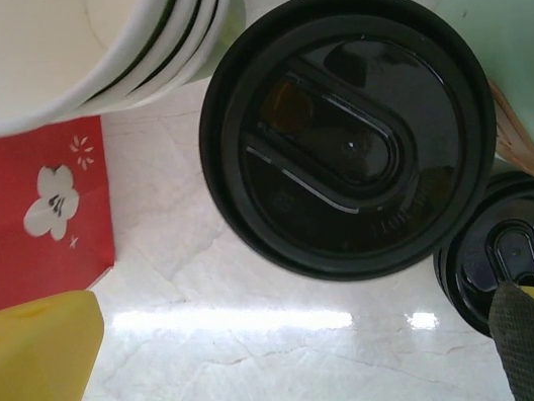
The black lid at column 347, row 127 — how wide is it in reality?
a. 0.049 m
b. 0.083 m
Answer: b. 0.083 m
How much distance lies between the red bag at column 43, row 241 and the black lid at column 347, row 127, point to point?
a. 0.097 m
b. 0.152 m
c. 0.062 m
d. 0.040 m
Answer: b. 0.152 m
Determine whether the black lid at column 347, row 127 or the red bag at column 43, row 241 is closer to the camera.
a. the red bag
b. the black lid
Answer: b. the black lid
